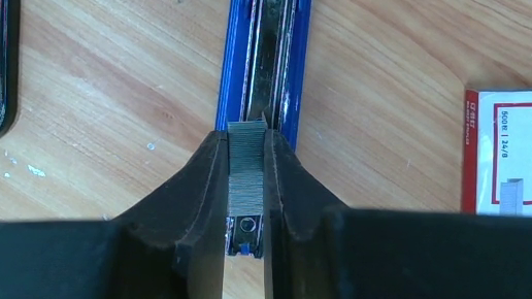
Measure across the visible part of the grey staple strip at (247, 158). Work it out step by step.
Physical span ≈ 3.2 cm
Edge pixels: (247, 122), (249, 215)
Apparent span = √((249 − 247)² + (215 − 122)²) = 93 px
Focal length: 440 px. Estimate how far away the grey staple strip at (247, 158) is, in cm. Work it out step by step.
Distance = focal length × physical span ÷ apparent span = 440 × 3.2 ÷ 93 = 15.1 cm
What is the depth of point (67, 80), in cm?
19.4
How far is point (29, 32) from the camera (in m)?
0.192
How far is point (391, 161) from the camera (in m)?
0.197
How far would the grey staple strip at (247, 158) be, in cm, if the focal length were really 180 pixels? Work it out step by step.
Distance = focal length × physical span ÷ apparent span = 180 × 3.2 ÷ 93 = 6.2 cm
